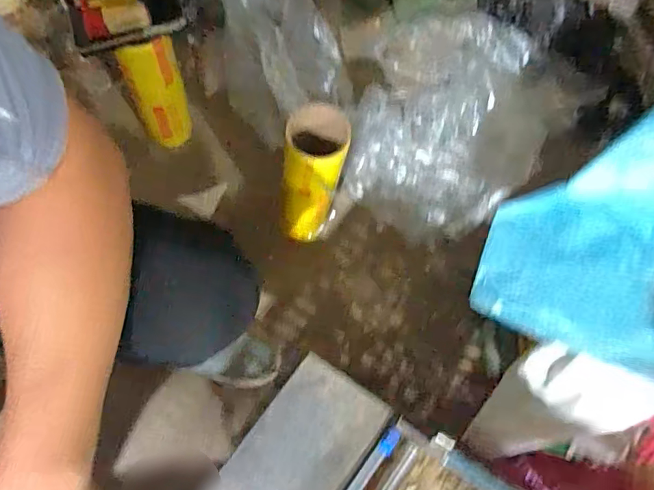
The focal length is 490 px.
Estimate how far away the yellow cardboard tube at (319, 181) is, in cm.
78.5
